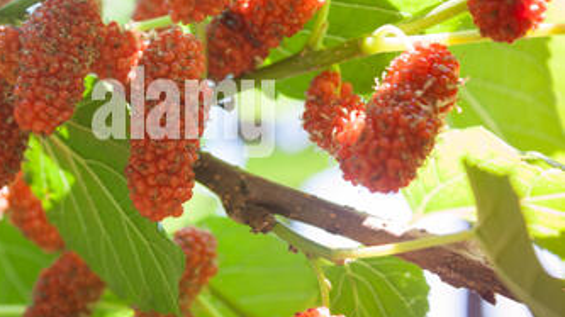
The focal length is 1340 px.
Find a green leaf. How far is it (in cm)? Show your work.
Pixel: (106, 214)
Edges: (56, 134), (167, 312)
Span in pixels = sqrt((167 - 56)^2 + (312 - 134)^2) = 210 px
Physical span: about 3.3 cm
Distance = focal length * physical span / span in pixels = 1340 * 3.3 / 210 = 21.1 cm
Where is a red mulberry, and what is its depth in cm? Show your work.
Pixel: (167, 153)
Edges: (158, 219), (177, 29)
Span in pixels = sqrt((177 - 158)^2 + (219 - 29)^2) = 191 px
Physical span: about 2.5 cm
Distance = focal length * physical span / span in pixels = 1340 * 2.5 / 191 = 17.5 cm
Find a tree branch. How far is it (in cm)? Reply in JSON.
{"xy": [302, 205], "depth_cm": 19.6}
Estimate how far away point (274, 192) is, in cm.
19.8
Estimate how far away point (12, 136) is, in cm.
19.0
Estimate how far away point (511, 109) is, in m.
0.236
